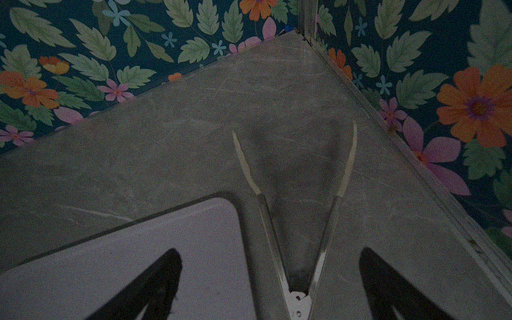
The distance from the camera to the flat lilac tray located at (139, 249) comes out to 0.256 meters.
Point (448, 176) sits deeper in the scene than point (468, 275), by 0.076 meters.
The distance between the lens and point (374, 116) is 0.344 meters.
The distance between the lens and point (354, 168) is 0.258 meters.
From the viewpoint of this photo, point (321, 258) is 0.207 meters away.
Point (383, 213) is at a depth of 0.228 meters.
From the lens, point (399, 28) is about 0.254 meters away.
